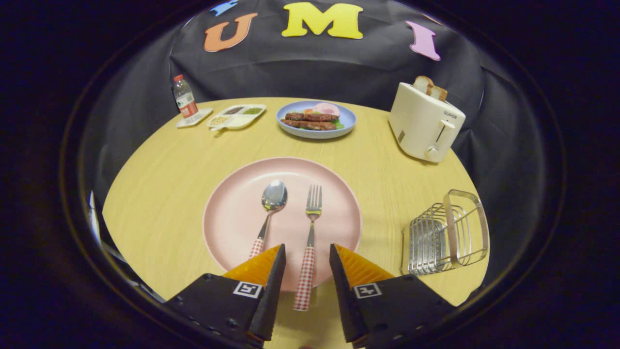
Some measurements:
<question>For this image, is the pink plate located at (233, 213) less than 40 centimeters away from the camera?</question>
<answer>Yes</answer>
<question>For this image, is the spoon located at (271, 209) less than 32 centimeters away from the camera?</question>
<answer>Yes</answer>
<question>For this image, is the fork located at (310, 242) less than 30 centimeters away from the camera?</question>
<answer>Yes</answer>
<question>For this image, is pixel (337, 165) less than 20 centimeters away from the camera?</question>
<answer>No</answer>
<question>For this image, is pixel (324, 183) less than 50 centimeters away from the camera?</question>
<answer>Yes</answer>
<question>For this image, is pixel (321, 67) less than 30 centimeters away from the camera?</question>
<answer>No</answer>
